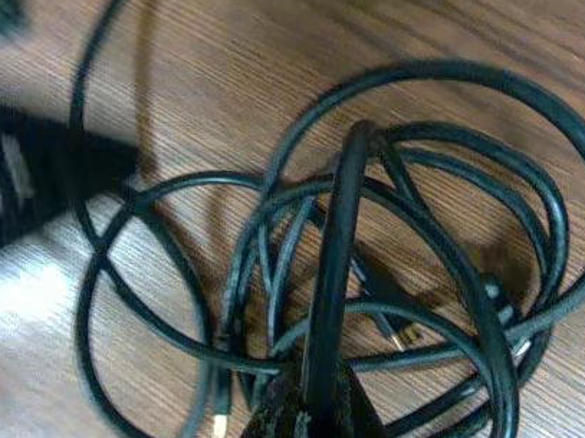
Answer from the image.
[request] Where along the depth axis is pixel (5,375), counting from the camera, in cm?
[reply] Approx. 23.0 cm.
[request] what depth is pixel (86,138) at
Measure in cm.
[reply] Approx. 21.6 cm.
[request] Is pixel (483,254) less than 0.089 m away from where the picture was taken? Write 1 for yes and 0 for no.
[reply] 0
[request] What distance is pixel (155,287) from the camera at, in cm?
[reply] Approx. 20.7 cm.
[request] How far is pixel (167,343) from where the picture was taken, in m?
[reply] Approx. 0.205 m.
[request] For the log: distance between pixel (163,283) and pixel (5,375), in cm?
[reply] Approx. 9.9 cm.
